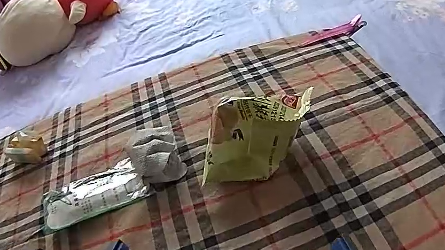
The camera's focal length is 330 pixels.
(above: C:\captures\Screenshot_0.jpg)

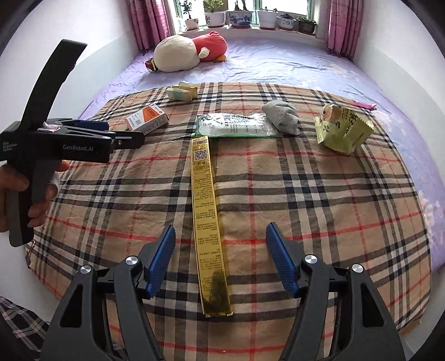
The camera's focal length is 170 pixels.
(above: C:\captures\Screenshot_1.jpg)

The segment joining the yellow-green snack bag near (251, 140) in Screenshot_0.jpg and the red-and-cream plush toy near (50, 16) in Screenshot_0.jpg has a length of 41 inches.
